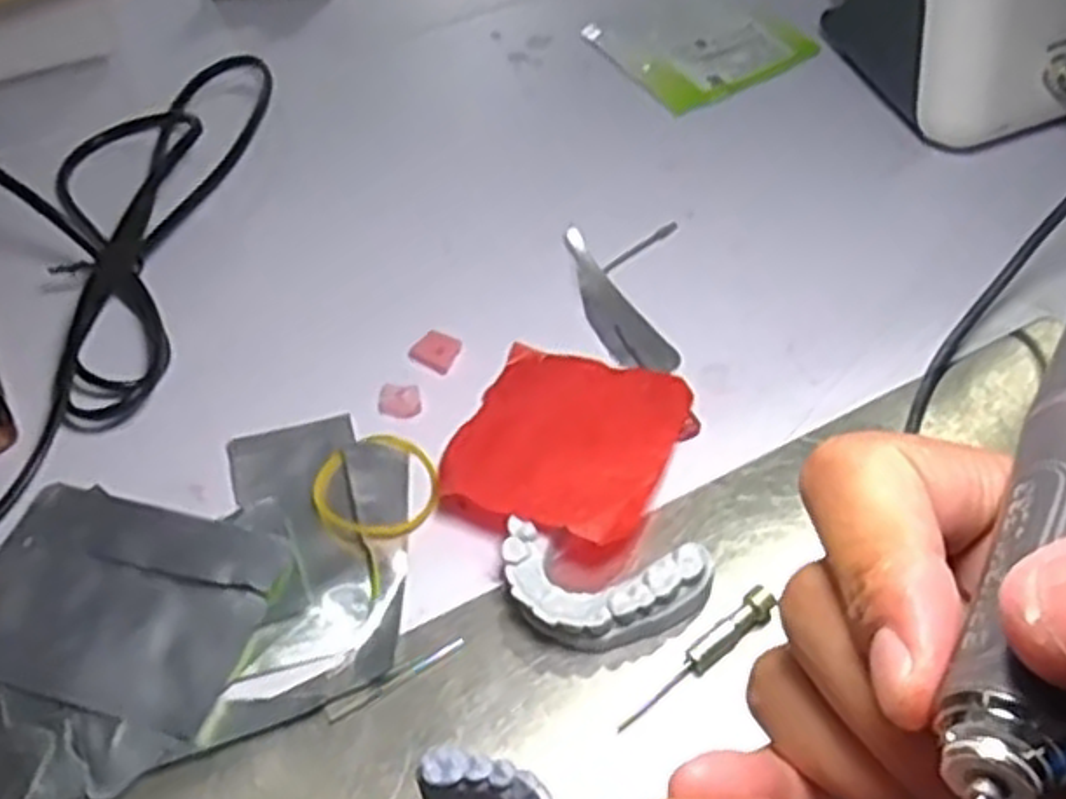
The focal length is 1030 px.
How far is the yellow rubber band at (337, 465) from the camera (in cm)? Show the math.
Endpoints: (312, 487), (439, 487)
True span ≈ 4.3 cm
Apparent span = 439 − 312 = 127 px
Depth = focal length × true span / apparent span = 1030 × 4.3 / 127 = 34.9 cm
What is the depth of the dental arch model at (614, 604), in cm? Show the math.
Endpoints: (501, 567), (710, 595)
True span ≈ 6.4 cm
Apparent span = √((710 − 501)² + (595 − 567)²) = 211 px
Depth = focal length × true span / apparent span = 1030 × 6.4 / 211 = 31.2 cm
